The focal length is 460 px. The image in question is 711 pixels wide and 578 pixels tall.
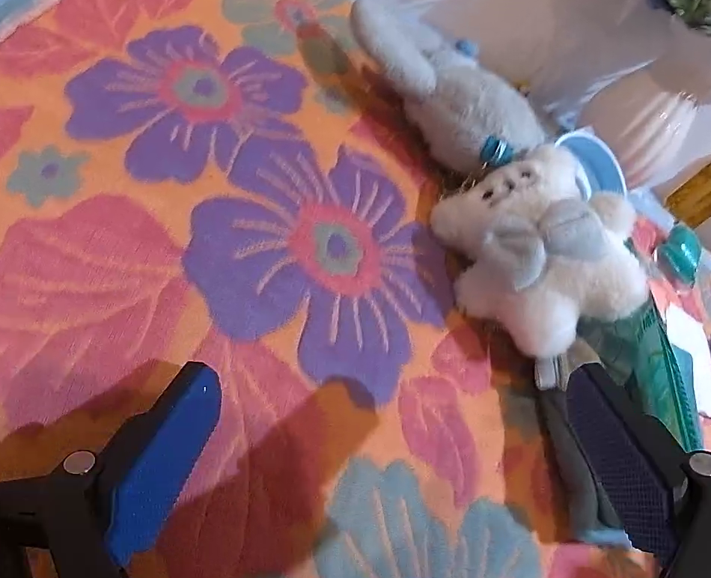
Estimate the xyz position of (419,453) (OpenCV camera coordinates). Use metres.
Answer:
(0.021, 0.057, 0.150)

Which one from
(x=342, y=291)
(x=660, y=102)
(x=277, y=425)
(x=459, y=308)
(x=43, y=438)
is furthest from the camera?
(x=660, y=102)

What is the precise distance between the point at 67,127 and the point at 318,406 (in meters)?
0.133

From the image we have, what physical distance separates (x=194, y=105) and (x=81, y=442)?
139mm

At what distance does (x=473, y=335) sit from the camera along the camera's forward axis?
0.190 m

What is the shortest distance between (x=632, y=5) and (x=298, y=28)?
0.327 metres

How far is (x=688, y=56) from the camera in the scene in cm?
26.3

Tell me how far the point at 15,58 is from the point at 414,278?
0.197m

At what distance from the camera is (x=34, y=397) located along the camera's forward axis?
98 mm

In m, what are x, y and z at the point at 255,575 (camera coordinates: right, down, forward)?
(-0.028, 0.078, 0.105)

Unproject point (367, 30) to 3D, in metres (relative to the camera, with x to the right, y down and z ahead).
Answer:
(0.005, -0.131, 0.207)

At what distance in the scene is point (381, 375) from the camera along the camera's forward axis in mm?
159

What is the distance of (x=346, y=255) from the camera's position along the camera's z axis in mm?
178

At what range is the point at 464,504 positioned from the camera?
0.482 ft

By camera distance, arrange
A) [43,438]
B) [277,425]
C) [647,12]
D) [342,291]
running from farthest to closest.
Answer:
[647,12] > [342,291] > [277,425] > [43,438]

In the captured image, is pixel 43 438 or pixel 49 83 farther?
pixel 49 83

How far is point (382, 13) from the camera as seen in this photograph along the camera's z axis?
21.6cm

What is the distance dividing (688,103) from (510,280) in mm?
285

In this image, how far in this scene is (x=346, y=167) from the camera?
0.204m

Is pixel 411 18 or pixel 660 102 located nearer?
pixel 660 102

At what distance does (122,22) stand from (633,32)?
0.440 metres

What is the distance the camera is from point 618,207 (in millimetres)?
155
